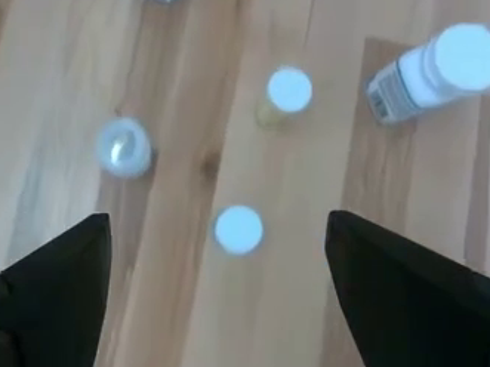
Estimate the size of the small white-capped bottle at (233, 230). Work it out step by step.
Real size: about 2.8 cm
Edge pixels: (212, 230), (262, 230)
Size in the image = 262 - 212 = 50 px
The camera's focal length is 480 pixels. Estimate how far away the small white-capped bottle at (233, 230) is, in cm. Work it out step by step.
Distance from the camera = focal length * real size / size in the image = 480 * 2.8 / 50 = 26.9 cm
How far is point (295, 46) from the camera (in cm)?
35.1
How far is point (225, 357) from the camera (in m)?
0.319
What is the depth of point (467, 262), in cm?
33.0
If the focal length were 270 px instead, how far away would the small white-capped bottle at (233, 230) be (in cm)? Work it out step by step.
Distance from the camera = focal length * real size / size in the image = 270 * 2.8 / 50 = 15.1 cm
